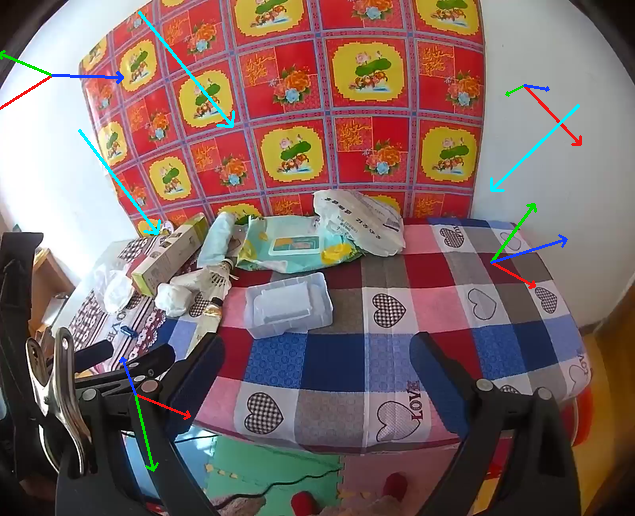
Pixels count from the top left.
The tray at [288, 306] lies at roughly 30.8 centimetres from the camera.
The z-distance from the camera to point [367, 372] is 25.6 centimetres.
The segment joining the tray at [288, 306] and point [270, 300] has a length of 2.8 centimetres.
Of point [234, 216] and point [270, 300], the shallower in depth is point [270, 300].
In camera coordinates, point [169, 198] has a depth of 49.7 centimetres.
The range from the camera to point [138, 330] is 34.0 centimetres.
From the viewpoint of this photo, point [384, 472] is 65.1 centimetres away.
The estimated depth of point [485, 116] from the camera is 30.6 centimetres.
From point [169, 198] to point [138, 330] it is 32.1 centimetres.
